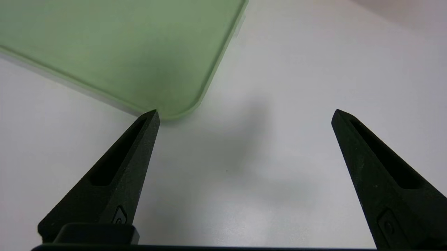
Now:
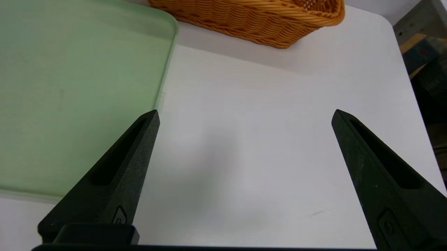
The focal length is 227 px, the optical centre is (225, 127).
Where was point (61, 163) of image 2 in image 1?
[124, 69]
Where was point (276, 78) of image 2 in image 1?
[372, 29]
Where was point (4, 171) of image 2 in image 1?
[71, 63]
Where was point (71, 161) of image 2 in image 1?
[134, 69]
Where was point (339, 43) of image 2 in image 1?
out of view
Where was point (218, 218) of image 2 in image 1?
[271, 167]
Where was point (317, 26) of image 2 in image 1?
out of view
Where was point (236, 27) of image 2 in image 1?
out of view
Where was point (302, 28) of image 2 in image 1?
out of view
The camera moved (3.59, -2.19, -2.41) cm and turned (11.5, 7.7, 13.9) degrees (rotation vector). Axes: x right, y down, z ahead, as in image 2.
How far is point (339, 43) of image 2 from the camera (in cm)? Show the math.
Match in image 1: out of view, so can't triangulate
Depth by eye ≈ 39.5 cm
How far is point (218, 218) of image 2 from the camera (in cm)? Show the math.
Match in image 1: (271, 167)
Lens distortion: small
With the camera's turn undone = (271, 167) rotated by (-11.5, -7.7, -13.9) degrees = (256, 205)
Parallax in x = 256 - 218 = 38 px
Pixels from centre = 256 - 225 = 31 px
Depth = (focal length · move right - pixels from centre · move ahead) / parallax = (227 · 3.59 - 31 · (-2.41)) / 38 = (814.93 - (-74.71)) / 38 = 889.64 / 38 = 23.4 cm
